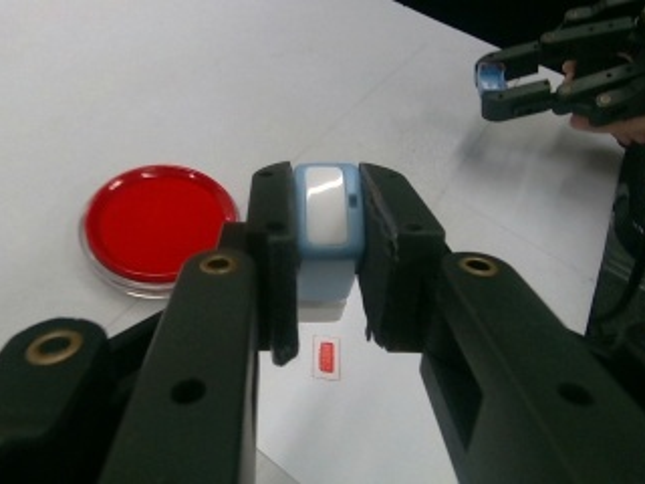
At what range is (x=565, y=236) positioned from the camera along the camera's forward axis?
0.991 ft

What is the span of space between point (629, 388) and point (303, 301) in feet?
0.234

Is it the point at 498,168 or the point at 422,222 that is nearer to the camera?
the point at 422,222

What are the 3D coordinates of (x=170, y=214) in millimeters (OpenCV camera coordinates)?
(-80, -14, 222)

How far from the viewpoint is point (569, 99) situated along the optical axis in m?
0.273

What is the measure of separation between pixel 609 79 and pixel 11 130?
361 millimetres

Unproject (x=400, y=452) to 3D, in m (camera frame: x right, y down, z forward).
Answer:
(0.033, 0.090, 0.187)

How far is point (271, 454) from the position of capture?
17.5 cm

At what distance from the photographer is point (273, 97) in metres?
0.335

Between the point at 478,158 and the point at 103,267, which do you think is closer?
the point at 103,267

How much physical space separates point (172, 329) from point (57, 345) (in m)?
0.016

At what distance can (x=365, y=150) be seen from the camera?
0.317 m

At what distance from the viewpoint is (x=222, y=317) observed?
0.213 ft

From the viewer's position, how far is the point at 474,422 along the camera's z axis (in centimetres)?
7.2

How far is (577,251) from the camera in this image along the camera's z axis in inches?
11.64

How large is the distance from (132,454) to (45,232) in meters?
0.211

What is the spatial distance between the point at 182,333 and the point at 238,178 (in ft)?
0.713

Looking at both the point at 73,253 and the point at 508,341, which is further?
the point at 73,253

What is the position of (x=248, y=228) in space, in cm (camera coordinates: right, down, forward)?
(-1.5, -0.3, 8.7)

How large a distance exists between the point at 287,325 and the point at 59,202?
19.7cm

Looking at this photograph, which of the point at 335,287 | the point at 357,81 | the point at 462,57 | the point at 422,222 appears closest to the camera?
the point at 422,222

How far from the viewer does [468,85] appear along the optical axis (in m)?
0.408

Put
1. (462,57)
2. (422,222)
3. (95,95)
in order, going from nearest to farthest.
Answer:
(422,222) < (95,95) < (462,57)
